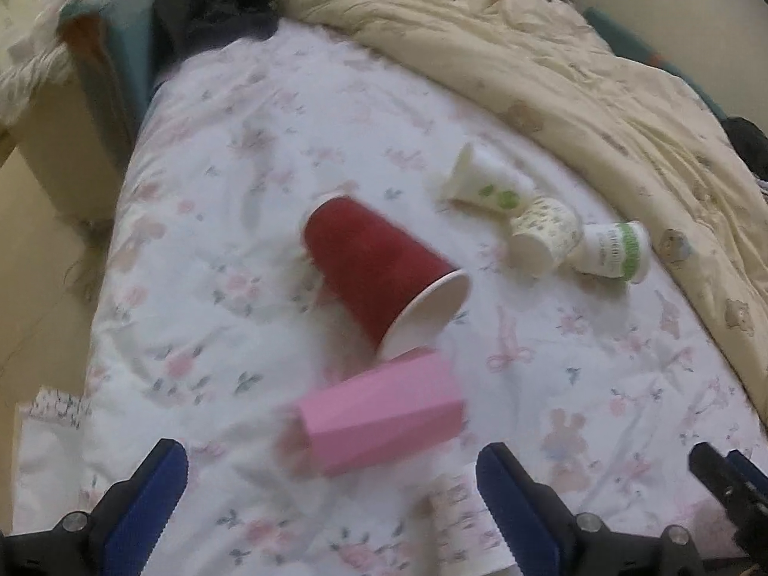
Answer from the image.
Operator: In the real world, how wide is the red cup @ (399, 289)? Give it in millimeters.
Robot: 67 millimeters.
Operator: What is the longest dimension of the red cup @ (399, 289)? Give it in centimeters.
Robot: 13.6 centimeters.
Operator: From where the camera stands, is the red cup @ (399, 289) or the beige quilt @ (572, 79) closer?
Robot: The red cup.
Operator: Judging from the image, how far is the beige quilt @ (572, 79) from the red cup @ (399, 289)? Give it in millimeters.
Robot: 767 millimeters.
